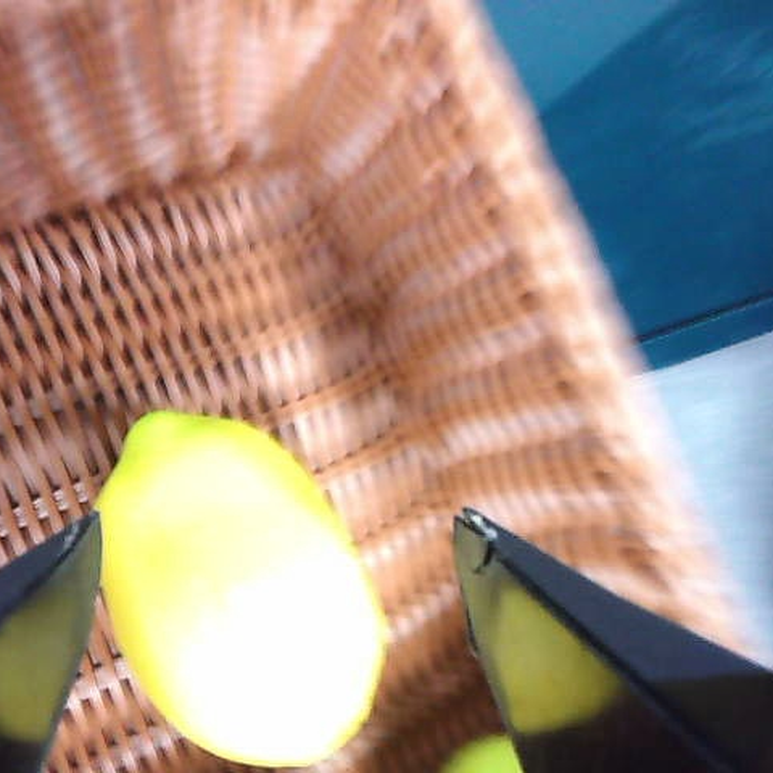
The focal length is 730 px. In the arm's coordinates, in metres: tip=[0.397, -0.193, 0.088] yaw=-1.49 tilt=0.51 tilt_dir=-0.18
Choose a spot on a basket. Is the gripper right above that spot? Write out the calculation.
Basket: at (285, 322)
Going straight down, the gripper lands at: (245, 518)
Offset right in the image ≈ 0.011 m
Offset up in the image ≈ 0.055 m
Image right, in the arm's axes = (cos(yaw), sin(yaw)) = (cos(-1.49), sin(-1.49)) = (0.081, -0.997)
Image up, in the arm's axes = (-sin(yaw), cos(yaw)) = (0.997, 0.081)
Move = offset right × image right + offset up × image up = 0.011 × (0.081, -0.997) + 0.055 × (0.997, 0.081) = (0.056, -0.007) m
Goal = tip + move = (0.397, -0.193) + (0.056, -0.007) = (0.453, -0.200) m
Distance to move = √(0.056² + (-0.007)²) = 0.056 m
Lined up (within 0.02 m)? 0.056 ≥ 0.02, so no
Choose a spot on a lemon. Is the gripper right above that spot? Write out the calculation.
Lemon: at (239, 598)
Going straight down, the gripper lands at: (245, 518)
Offset right in the image ≈ -0.011 m
Offset up in the image ≈ -0.006 m
Image right, in the arm's axes = (cos(yaw), sin(yaw)) = (cos(-1.49), sin(-1.49)) = (0.081, -0.997)
Image up, in the arm's axes = (-sin(yaw), cos(yaw)) = (0.997, 0.081)
Move = offset right × image right + offset up × image up = -0.011 × (0.081, -0.997) + (-0.006) × (0.997, 0.081) = (-0.007, 0.010) m
Goal = tip + move = (0.397, -0.193) + (-0.007, 0.010) = (0.390, -0.183) m
Distance to move = √((-0.007)² + 0.010²) = 0.012 m
Lined up (within 0.02 m)? 0.012 < 0.02, so yes
